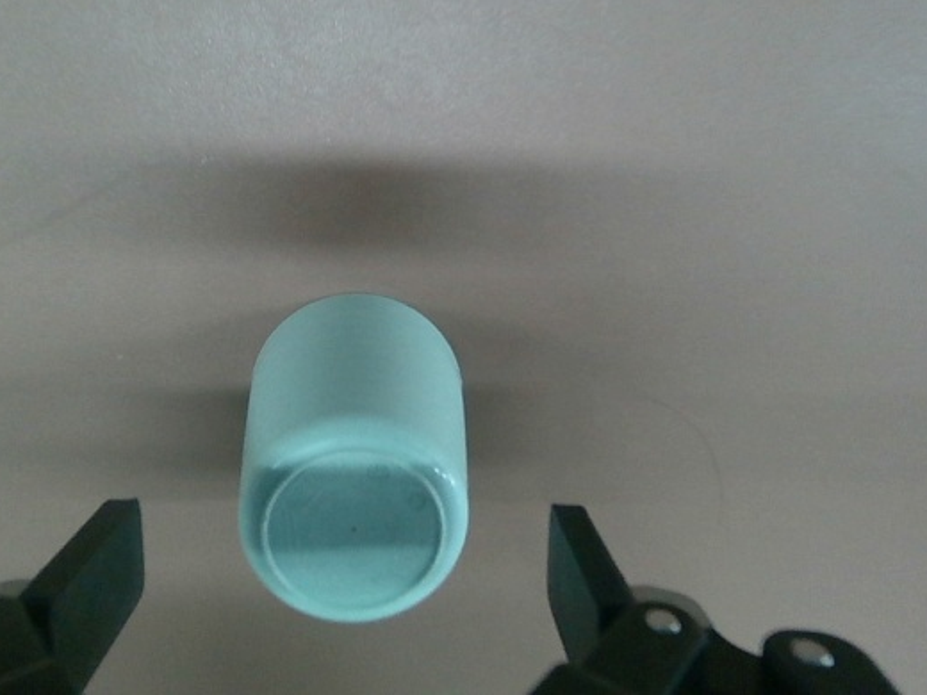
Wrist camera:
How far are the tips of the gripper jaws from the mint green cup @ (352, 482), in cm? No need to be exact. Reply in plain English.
From the end effector fingertips to the mint green cup @ (352, 482) it is 1 cm.
